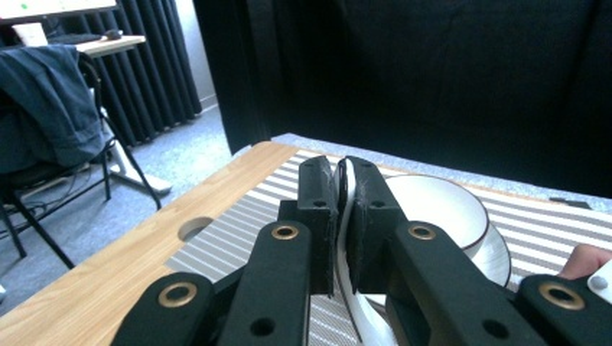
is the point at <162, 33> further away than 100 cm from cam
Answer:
yes
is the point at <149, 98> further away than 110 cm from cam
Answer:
yes
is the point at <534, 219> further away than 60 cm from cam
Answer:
no
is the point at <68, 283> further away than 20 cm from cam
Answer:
yes
